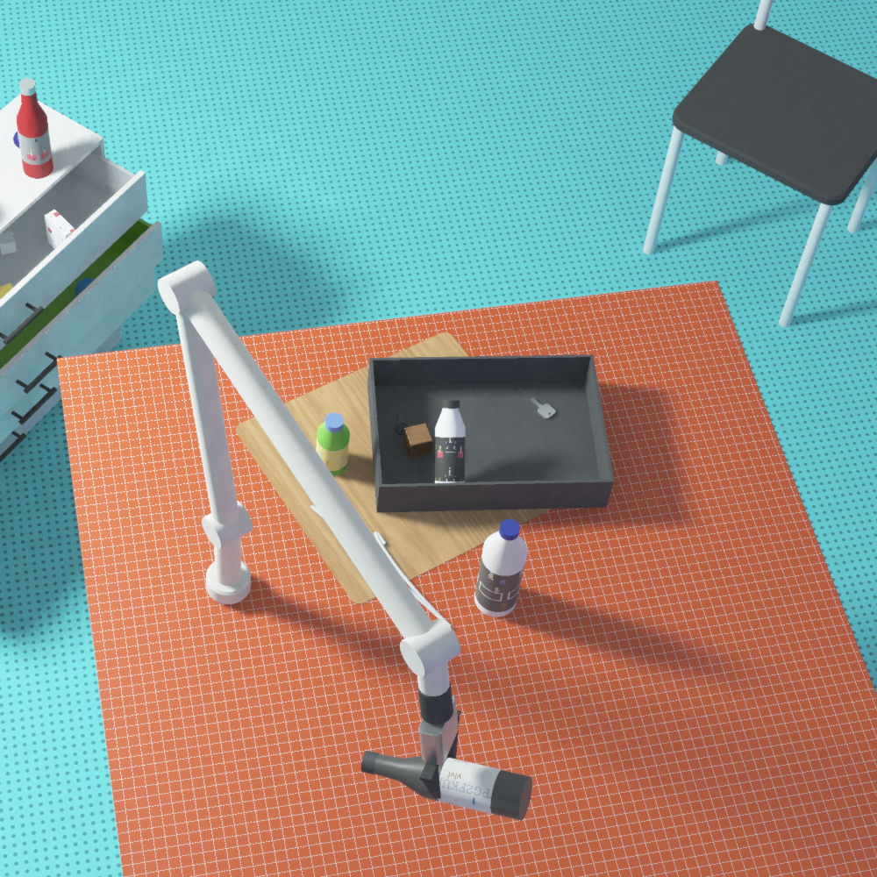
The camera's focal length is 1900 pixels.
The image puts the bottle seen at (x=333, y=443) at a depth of 3.05 m.
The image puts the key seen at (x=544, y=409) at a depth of 3.22 m.
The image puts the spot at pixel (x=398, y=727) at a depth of 2.86 m.
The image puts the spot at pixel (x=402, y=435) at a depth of 3.17 m.
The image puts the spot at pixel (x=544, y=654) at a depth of 2.96 m.
